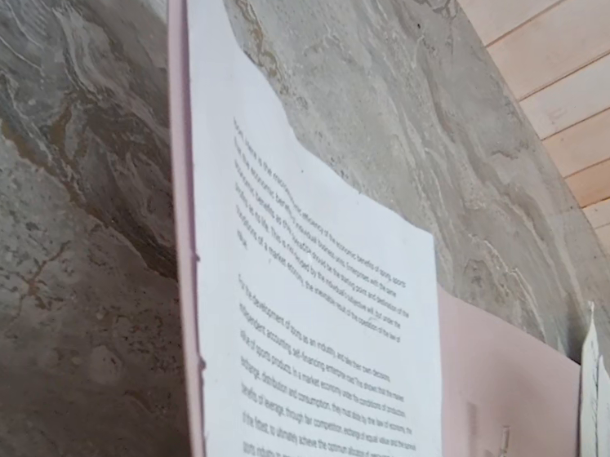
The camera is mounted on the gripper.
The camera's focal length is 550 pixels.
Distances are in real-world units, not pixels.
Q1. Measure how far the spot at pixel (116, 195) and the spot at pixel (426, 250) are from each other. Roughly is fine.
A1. Roughly 0.20 metres.

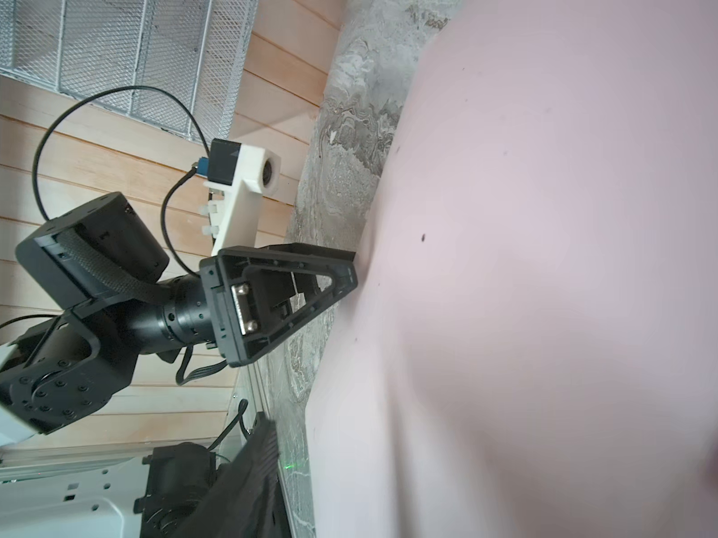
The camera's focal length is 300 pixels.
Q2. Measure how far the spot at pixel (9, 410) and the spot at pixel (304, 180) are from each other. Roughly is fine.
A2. Roughly 0.42 metres.

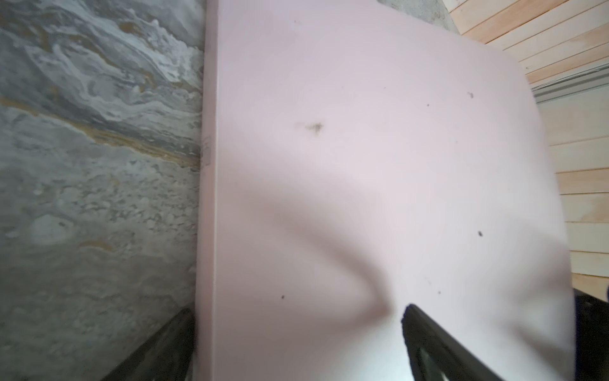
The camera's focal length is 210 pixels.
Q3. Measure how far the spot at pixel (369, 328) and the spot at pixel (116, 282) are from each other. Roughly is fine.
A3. Roughly 0.11 metres.

